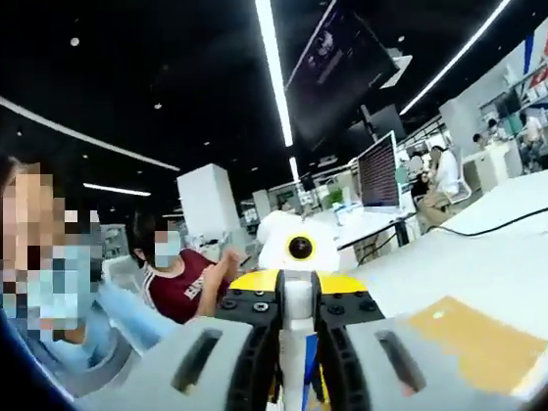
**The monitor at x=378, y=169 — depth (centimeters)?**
Approximately 64.2 centimeters.

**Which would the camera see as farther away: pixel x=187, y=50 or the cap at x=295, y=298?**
Pixel x=187, y=50.

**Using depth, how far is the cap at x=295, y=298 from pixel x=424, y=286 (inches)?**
Approximately 14.6 inches.

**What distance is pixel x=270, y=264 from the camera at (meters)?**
Approximately 0.185 meters.

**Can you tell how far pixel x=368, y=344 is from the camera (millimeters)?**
Approximately 47 millimeters.

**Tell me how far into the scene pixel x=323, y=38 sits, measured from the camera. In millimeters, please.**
Approximately 550 millimeters.

